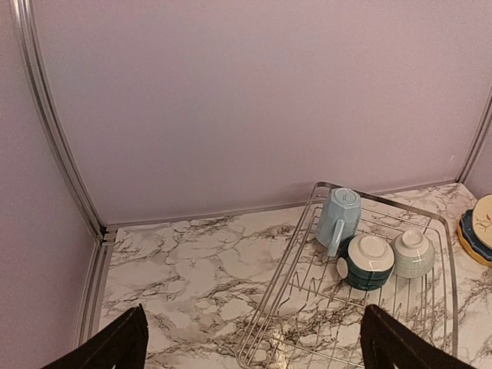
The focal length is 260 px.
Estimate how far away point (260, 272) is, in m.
0.498
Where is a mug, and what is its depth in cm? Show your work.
Location: (340, 213)
Opposite edges: (327, 254), (349, 189)
Apparent size = sqrt((349 - 327)^2 + (254 - 189)^2) = 69 px
Actual size: about 13.0 cm
Distance from the camera = focal length * actual size / apparent size = 260 * 13.0 / 69 = 49.0 cm
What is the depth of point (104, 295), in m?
0.441
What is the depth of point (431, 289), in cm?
43.3
